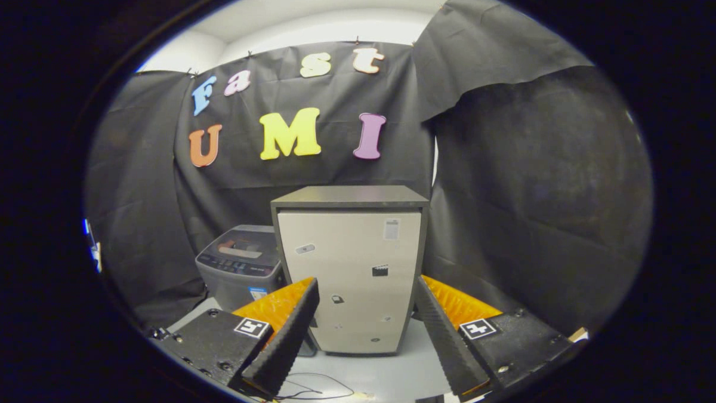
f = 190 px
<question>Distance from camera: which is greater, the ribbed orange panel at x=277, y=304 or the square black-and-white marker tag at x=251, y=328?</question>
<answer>The ribbed orange panel.</answer>
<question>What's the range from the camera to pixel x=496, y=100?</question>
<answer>406 mm.</answer>
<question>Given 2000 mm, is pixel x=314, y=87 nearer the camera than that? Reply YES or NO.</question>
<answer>YES.</answer>
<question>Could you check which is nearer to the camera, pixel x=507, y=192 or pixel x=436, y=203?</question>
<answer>Pixel x=507, y=192.</answer>
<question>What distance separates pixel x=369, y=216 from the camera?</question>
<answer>410 mm.</answer>
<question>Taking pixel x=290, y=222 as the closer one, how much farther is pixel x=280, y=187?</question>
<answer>625 mm.</answer>
